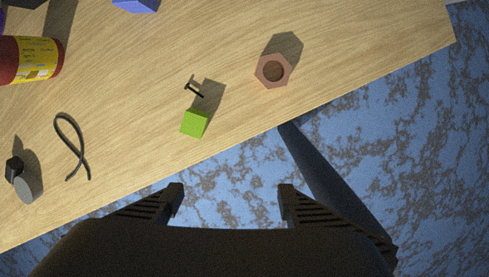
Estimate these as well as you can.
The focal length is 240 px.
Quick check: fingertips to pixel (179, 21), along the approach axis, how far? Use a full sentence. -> The approach-axis offset between the TCP and pixel (179, 21) is 0.175 meters.
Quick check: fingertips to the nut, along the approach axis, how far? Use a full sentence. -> The approach-axis offset between the TCP and the nut is 0.158 meters.
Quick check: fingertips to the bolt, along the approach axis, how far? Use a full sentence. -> The approach-axis offset between the TCP and the bolt is 0.168 meters.
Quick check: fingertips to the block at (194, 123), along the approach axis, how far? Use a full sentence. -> The approach-axis offset between the TCP and the block at (194, 123) is 0.148 meters.
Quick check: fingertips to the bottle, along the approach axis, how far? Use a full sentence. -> The approach-axis offset between the TCP and the bottle is 0.097 meters.
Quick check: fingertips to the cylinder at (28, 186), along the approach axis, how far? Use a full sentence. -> The approach-axis offset between the TCP and the cylinder at (28, 186) is 0.131 meters.
